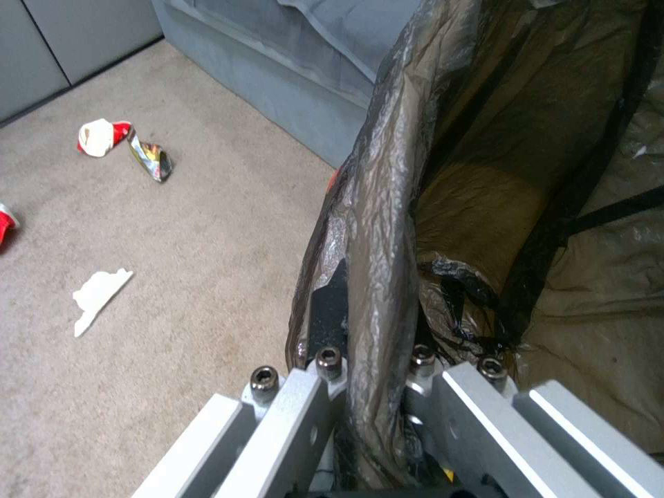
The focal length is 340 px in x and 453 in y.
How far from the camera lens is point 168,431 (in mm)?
550

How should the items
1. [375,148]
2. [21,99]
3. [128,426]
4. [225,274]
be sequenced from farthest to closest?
[21,99]
[225,274]
[128,426]
[375,148]

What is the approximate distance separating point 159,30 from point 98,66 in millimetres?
267

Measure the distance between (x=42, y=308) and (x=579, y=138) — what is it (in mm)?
934

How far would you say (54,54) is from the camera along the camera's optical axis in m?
1.220

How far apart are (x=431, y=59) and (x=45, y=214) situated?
1.110 metres

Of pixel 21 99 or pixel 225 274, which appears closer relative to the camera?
pixel 225 274

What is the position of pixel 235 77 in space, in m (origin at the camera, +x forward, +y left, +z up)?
(1.023, 0.291, 0.399)

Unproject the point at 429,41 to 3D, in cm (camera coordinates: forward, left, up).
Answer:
(11.5, -3.3, 5.4)

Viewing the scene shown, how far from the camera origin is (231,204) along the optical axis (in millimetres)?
829

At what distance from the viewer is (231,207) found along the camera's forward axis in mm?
823

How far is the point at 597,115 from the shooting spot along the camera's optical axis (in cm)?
18.6

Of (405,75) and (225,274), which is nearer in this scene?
(405,75)

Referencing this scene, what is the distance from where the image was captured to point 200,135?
1.008 m

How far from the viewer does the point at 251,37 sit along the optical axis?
30.90 inches

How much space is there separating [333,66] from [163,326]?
0.489 meters

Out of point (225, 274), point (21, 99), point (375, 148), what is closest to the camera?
point (375, 148)

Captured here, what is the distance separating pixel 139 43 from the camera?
4.604 ft

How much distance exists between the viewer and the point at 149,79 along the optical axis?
1.246 m

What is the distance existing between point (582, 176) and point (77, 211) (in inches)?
41.87

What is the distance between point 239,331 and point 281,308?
0.084m

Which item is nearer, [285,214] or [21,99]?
[285,214]

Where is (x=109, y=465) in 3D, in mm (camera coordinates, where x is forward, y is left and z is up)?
(530, 351, -253)
